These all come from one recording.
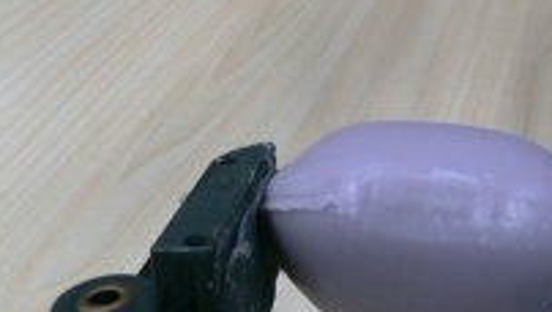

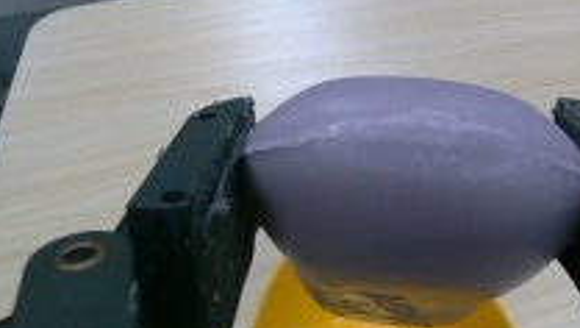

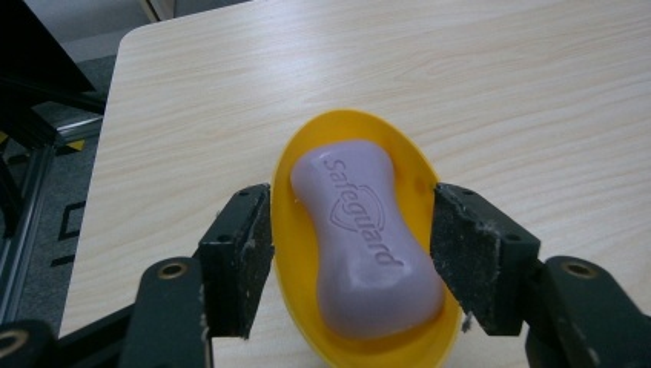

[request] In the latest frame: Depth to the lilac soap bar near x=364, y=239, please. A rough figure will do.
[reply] roughly 13 centimetres
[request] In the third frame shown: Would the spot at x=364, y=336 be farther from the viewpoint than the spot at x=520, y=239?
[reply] yes
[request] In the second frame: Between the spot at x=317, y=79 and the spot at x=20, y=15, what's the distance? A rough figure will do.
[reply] roughly 143 centimetres
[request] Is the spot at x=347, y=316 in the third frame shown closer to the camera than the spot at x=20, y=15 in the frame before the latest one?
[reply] yes
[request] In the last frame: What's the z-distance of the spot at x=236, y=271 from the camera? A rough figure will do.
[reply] roughly 7 centimetres
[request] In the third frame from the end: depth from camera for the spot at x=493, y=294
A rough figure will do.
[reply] roughly 8 centimetres
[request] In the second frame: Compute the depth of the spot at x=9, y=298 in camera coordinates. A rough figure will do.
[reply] roughly 27 centimetres
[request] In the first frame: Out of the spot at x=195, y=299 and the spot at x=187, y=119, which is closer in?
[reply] the spot at x=195, y=299
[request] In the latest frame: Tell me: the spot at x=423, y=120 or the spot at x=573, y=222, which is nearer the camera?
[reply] the spot at x=573, y=222
